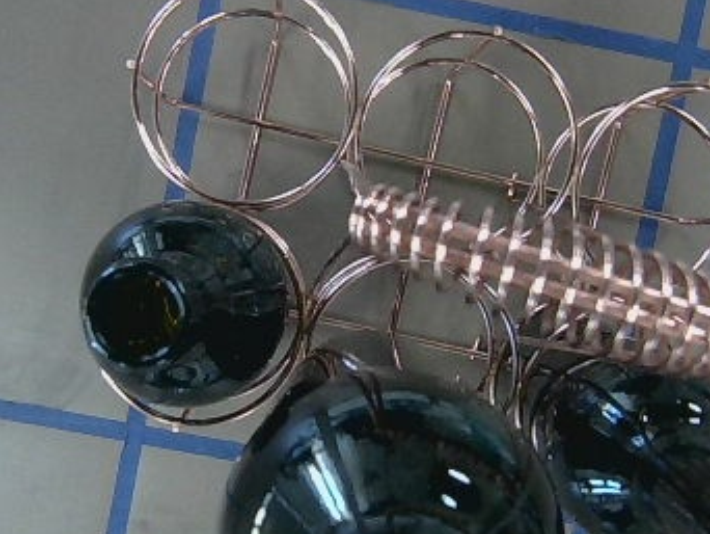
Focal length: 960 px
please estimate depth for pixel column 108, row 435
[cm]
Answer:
48.7
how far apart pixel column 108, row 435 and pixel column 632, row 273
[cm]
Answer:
37.2
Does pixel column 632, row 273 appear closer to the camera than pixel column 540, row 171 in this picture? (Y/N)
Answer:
Y
